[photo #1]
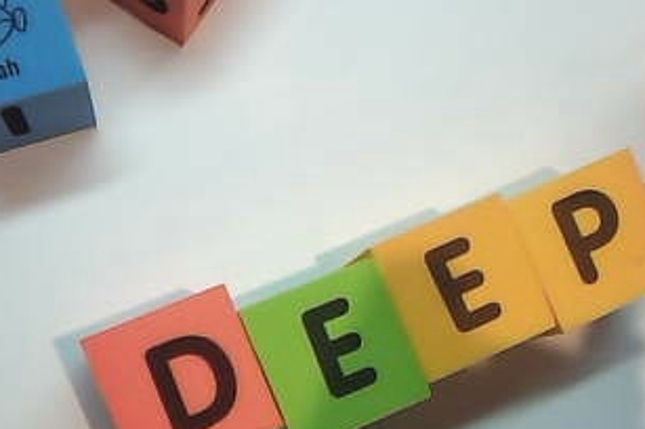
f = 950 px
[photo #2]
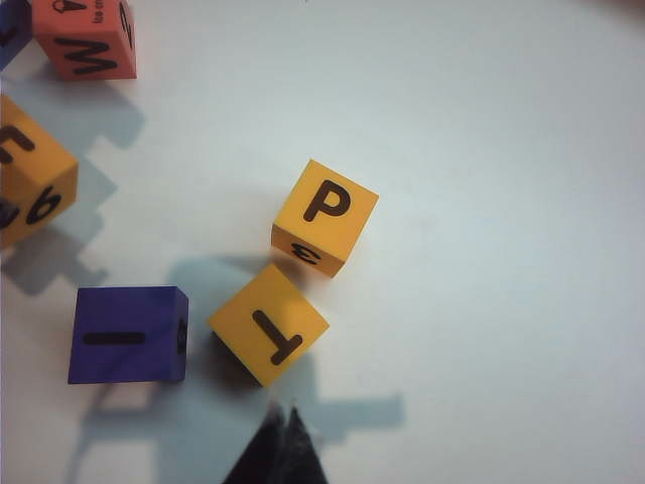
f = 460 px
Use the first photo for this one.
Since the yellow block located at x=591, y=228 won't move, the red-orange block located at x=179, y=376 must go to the right in the image to meet it.
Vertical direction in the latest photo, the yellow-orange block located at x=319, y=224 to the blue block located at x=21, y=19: up.
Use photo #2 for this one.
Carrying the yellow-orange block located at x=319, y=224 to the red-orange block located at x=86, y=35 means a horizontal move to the left in the frame.
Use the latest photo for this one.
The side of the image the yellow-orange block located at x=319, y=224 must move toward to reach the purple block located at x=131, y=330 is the left.
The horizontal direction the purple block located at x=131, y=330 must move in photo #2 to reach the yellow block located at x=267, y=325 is right.
